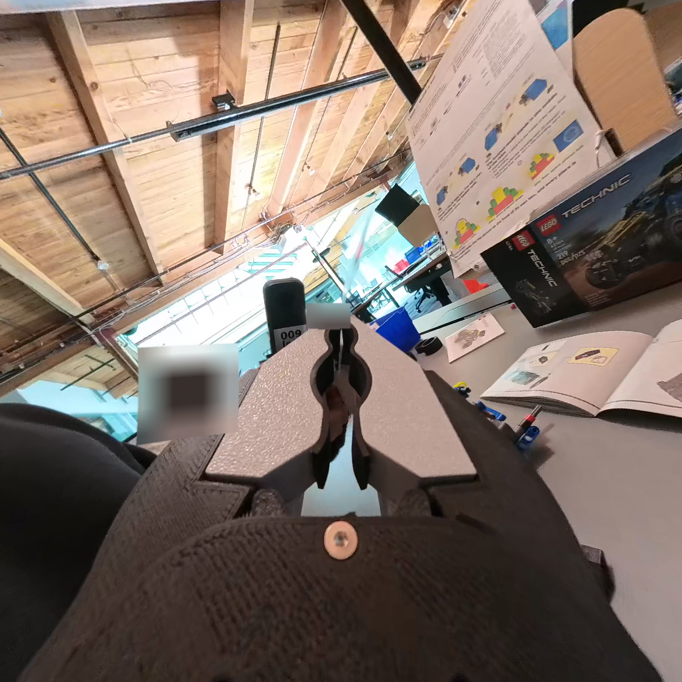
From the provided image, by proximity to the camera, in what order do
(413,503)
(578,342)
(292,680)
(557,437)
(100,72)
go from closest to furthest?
(292,680)
(413,503)
(557,437)
(578,342)
(100,72)

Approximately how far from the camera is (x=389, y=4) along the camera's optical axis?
11.456 ft

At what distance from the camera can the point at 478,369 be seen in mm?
434

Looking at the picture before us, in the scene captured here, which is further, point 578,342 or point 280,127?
point 280,127

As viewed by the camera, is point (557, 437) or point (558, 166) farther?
point (558, 166)

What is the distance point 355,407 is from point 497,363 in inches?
11.12

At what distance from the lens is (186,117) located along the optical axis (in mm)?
2935

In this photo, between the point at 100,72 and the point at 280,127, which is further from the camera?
the point at 280,127

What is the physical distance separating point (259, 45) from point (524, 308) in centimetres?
391.3

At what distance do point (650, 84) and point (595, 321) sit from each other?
0.272m

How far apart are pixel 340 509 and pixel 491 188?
57.2 centimetres

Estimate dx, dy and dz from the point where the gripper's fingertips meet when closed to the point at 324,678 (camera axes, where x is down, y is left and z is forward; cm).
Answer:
(5.8, 0.2, -11.6)

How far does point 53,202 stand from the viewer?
271.5cm

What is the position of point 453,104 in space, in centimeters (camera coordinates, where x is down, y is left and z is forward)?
(-46.3, -21.9, 56.0)

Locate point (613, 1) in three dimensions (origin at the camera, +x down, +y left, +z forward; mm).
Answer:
(-482, -387, 406)

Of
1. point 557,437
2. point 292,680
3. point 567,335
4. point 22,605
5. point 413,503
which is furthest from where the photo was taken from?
point 567,335

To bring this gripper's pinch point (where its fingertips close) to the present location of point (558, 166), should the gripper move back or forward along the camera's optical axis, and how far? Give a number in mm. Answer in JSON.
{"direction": "forward", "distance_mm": 259}

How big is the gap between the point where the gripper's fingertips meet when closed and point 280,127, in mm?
5002

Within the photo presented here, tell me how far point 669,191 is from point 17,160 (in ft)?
12.455

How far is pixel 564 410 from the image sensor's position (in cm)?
26.3

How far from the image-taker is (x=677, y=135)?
0.851ft

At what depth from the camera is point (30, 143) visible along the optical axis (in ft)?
7.437

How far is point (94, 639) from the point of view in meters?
0.039

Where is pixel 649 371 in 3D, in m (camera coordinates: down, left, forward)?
(0.024, -0.237, 0.220)

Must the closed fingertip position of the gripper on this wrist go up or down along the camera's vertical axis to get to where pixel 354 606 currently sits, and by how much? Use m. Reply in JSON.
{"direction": "down", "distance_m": 0.054}

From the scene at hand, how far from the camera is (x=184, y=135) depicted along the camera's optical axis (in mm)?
2570

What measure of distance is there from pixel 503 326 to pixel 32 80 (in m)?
3.336
